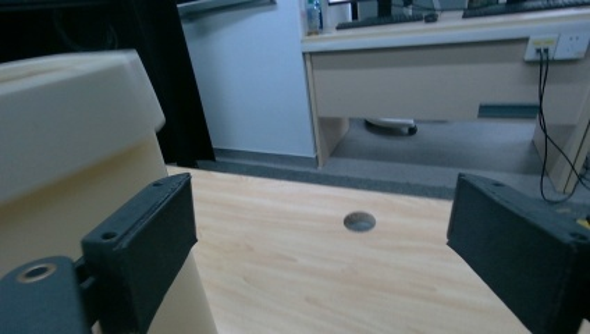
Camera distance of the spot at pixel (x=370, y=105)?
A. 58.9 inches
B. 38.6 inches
A
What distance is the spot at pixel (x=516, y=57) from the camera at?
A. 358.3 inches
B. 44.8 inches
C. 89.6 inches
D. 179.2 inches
B
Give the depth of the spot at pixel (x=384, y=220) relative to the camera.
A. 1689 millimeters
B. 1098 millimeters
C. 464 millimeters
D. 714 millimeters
C
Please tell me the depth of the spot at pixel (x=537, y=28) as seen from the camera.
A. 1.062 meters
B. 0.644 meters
A
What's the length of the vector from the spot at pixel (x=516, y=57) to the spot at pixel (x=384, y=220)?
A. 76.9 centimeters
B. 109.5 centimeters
B
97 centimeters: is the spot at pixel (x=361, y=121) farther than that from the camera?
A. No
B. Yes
B
